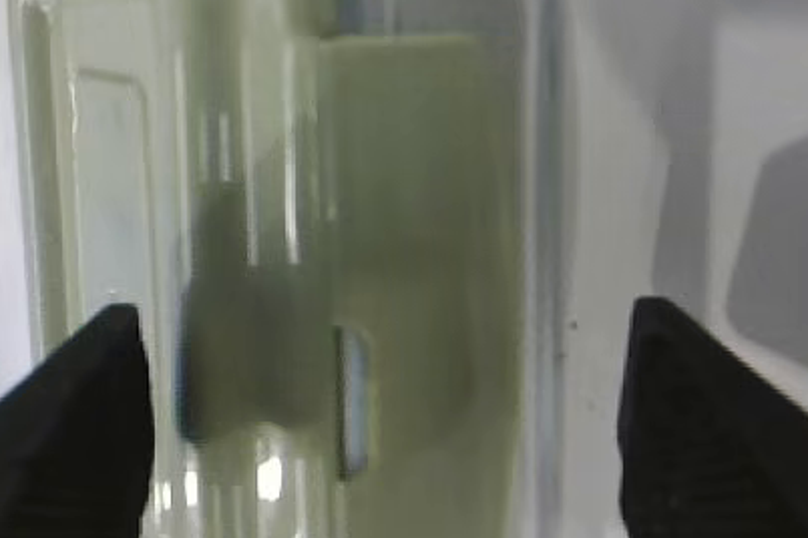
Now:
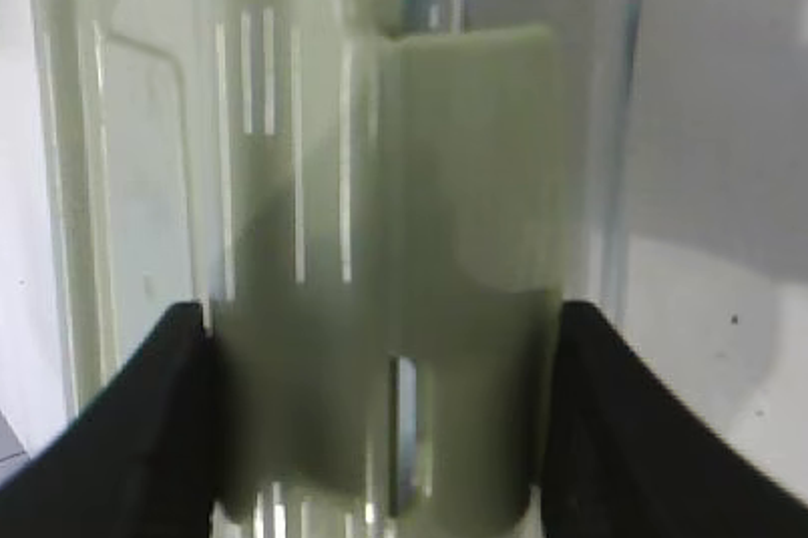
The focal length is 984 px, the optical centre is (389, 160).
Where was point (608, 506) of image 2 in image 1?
on the gripper
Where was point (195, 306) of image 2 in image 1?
moved
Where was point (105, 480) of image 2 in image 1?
on the gripper
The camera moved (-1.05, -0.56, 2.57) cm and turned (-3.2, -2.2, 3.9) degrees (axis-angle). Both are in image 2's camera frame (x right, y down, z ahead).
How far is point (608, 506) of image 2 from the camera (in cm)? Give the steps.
Same point in image 1: it moves with the camera, so can't triangulate
Depth by eye ≈ 8.6 cm
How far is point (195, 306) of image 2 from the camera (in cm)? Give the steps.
Same point in image 1: it moved, so can't triangulate
Depth by eye ≈ 11.8 cm
